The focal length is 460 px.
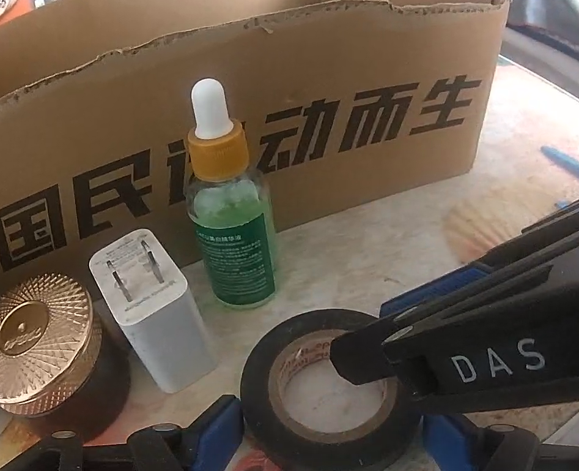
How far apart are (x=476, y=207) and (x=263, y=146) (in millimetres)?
117

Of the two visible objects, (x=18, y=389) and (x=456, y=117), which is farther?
(x=456, y=117)

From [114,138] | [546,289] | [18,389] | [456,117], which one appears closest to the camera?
[546,289]

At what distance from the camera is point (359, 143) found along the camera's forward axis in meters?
0.203

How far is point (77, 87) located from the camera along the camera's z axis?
5.34 inches

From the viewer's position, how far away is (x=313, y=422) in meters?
0.150

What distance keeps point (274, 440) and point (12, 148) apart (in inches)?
5.18

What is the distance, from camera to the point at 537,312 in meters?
0.058

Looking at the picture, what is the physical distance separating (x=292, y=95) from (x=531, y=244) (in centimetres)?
10.2

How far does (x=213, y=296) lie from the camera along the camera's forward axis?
0.197 meters

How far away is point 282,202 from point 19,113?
120 millimetres

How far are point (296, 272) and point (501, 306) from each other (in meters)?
0.141

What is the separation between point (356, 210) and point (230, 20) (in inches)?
8.12

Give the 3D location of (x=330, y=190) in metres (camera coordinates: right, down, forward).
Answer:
(0.019, -0.022, 0.216)

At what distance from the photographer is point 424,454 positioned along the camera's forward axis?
5.38 inches

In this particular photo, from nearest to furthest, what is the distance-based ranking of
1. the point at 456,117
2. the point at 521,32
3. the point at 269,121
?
the point at 269,121, the point at 456,117, the point at 521,32

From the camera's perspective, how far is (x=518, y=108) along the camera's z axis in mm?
309

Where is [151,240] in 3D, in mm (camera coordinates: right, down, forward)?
(-49, 1, 160)

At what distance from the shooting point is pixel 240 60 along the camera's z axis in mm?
154

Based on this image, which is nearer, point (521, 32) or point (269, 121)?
point (269, 121)

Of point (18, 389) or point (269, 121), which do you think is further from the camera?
point (269, 121)

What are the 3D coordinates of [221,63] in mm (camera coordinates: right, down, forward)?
(-24, -60, 152)

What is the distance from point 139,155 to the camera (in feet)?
0.537
